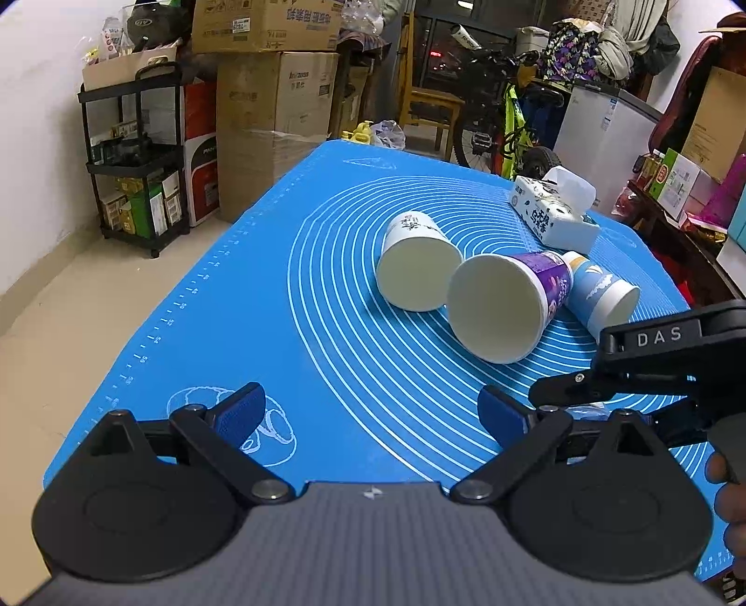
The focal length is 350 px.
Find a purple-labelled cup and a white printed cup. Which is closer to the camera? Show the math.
Purple-labelled cup: at (503, 301), depth ~ 22.4 cm
White printed cup: at (418, 261), depth ~ 25.4 cm
Compare the depths: 22.4 < 25.4
Answer: purple-labelled cup
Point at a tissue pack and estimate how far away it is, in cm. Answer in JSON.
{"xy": [553, 222], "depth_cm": 39.3}
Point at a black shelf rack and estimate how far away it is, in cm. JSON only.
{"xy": [162, 156], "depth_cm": 81.5}
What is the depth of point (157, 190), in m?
0.865
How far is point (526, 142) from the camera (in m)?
1.051
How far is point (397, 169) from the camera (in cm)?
52.9
